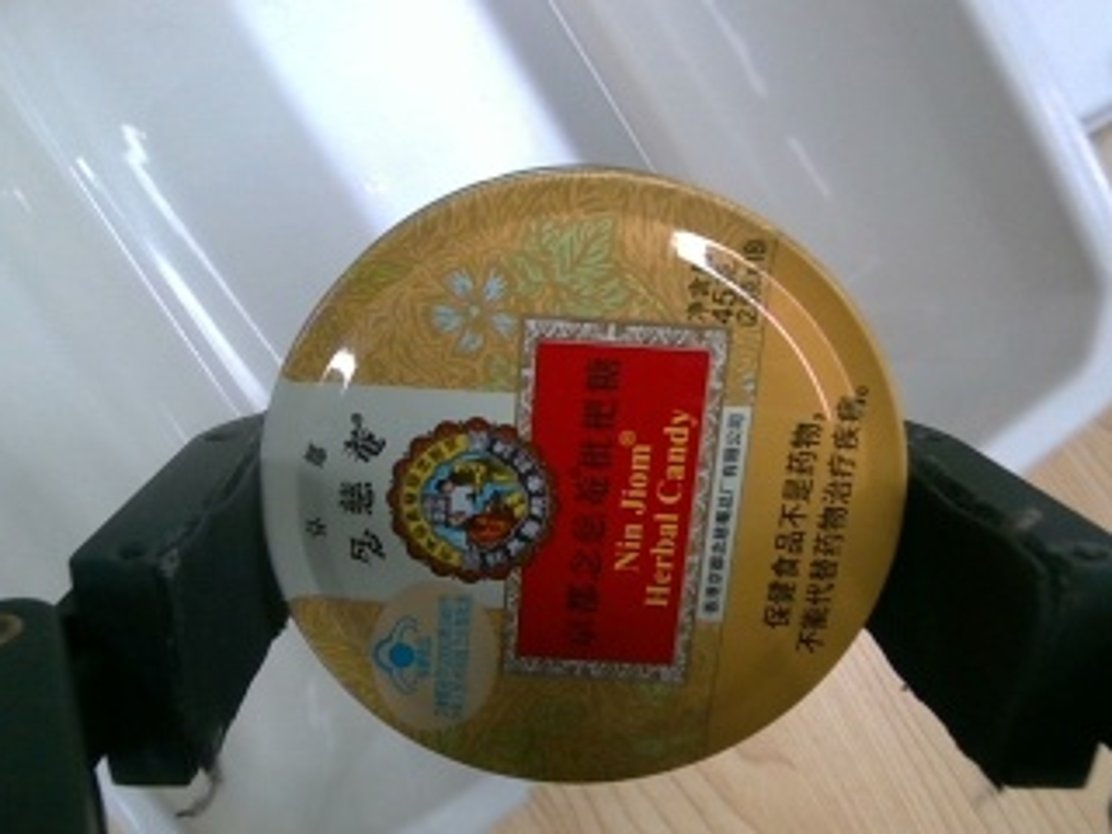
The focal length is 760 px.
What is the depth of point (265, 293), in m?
0.232
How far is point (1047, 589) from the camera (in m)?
0.065
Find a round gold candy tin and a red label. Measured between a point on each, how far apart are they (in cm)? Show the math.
Round gold candy tin: at (582, 432), depth ≈ 7.9 cm
Red label: at (620, 390), depth ≈ 7.8 cm
Gap in the image plane ≈ 0.6 cm
Depth gap = 7.9 − 7.8 = 0.1 cm
Straight-line distance = √(gap in the image plane² + depth gap²) = √(0.6² + 0.1²) = 0.6 cm
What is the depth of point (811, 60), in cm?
22.5
